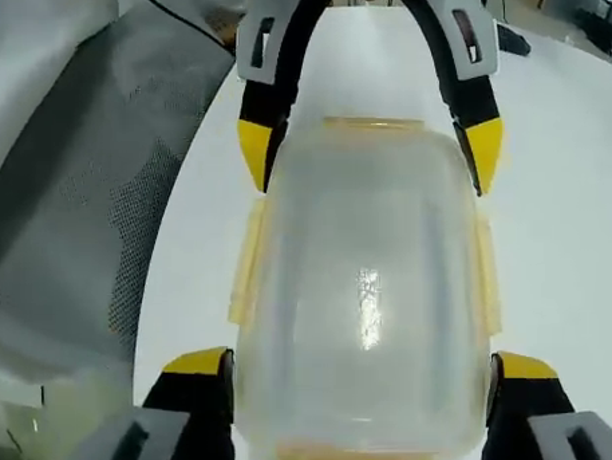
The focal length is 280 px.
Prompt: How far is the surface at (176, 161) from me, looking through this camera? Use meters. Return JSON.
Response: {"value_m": 0.311}

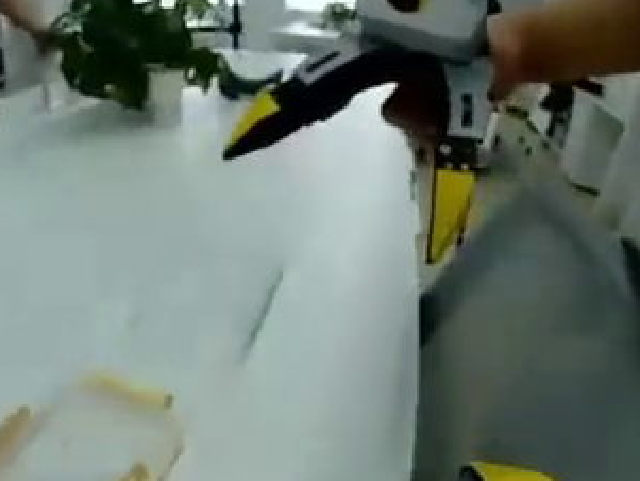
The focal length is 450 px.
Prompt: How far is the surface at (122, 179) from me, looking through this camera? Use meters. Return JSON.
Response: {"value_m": 0.622}

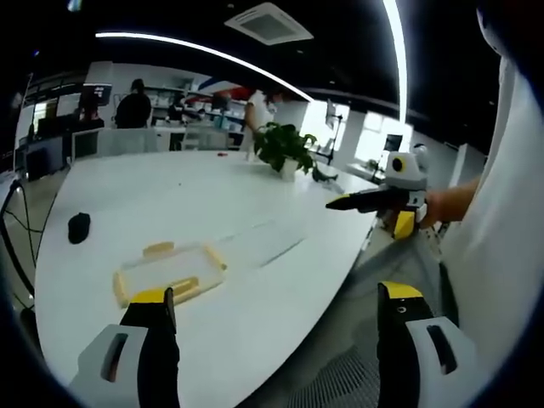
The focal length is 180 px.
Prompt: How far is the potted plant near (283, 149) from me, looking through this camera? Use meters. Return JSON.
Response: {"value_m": 0.880}

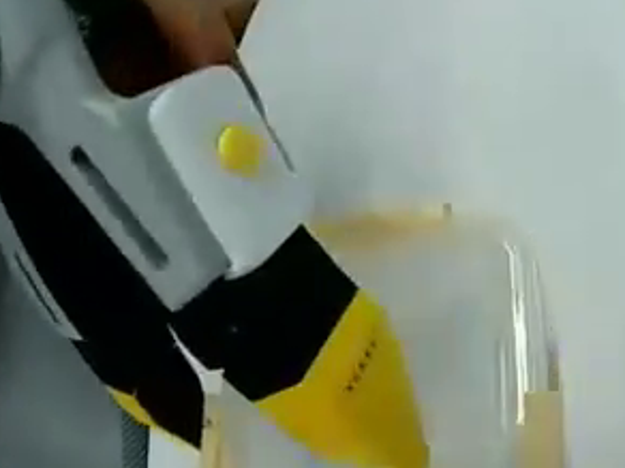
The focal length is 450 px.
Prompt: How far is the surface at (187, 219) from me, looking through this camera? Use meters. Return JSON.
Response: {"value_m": 0.067}

